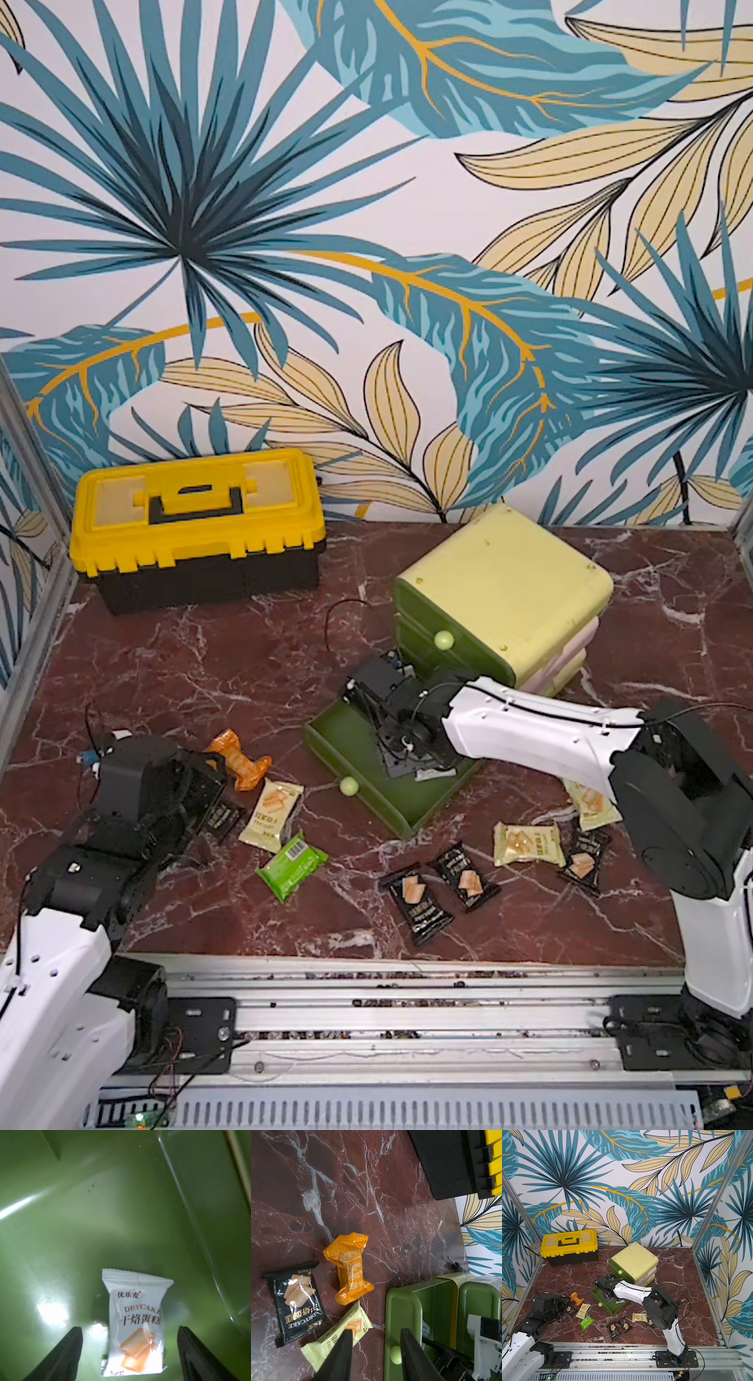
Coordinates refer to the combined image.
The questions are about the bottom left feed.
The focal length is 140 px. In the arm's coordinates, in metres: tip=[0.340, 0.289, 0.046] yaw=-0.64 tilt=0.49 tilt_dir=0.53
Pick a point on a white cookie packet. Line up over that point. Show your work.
White cookie packet: pixel (136, 1321)
Going straight down, the gripper lands at: (129, 1330)
Gap right in the picture ~ 0.006 m
Gap up in the picture ~ 0.006 m
Picture right, in the arm's axes = (cos(yaw), sin(yaw)) = (cos(-0.64), sin(-0.64)) = (0.802, -0.597)
Picture up, in the arm's axes = (-sin(yaw), cos(yaw)) = (0.597, 0.802)
Move = gap right * picture right + gap up * picture up = 0.006 * (0.802, -0.597) + 0.006 * (0.597, 0.802) = (0.008, 0.001) m
Goal = tip + move = (0.340, 0.289) + (0.008, 0.001) = (0.348, 0.290) m
Length of the move = sqrt(0.008**2 + 0.001**2) = 0.008 m
Already lined up (within 0.02 m)? 0.008 < 0.02, so yes
